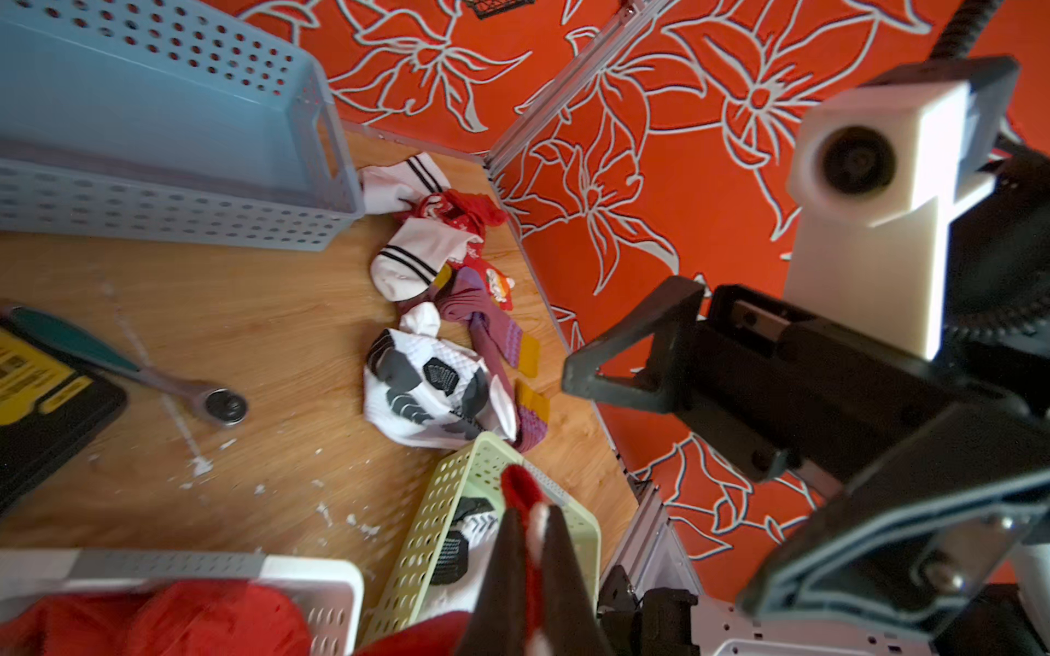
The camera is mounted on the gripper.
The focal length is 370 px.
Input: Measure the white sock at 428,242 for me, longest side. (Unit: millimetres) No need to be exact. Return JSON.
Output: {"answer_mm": 119}
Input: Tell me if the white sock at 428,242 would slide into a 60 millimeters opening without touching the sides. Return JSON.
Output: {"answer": false}
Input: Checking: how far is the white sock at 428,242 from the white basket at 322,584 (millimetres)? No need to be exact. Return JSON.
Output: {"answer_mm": 341}
